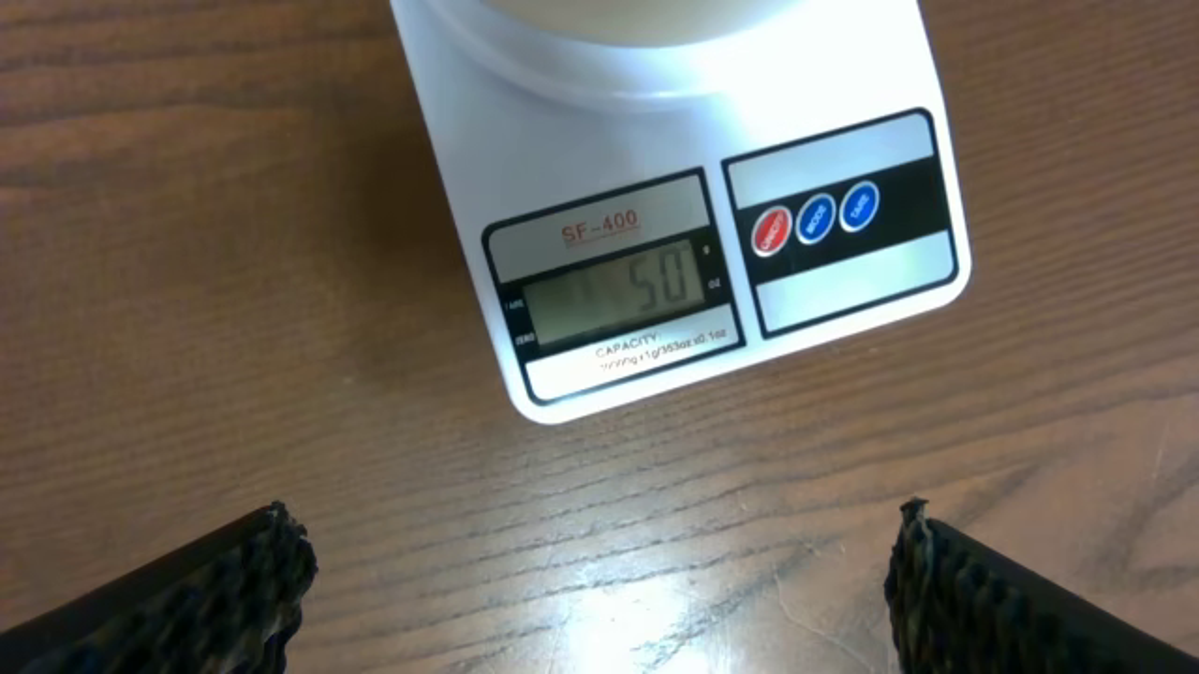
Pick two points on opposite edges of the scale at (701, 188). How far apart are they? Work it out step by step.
True size ≈ 14.8 cm
Edge pixels: (454, 218), (937, 81)
Size in the image = sqrt((937 - 454)^2 + (218 - 81)^2) = 502 px
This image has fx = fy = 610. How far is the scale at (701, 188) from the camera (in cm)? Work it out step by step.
Depth = focal length * true size / size in the image = 610 * 14.8 / 502 = 18.0 cm
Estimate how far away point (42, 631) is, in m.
0.063
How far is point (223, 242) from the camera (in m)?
0.185
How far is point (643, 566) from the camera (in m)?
0.197
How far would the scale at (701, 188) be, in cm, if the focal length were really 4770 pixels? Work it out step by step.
Depth = focal length * true size / size in the image = 4770 * 14.8 / 502 = 140.6 cm
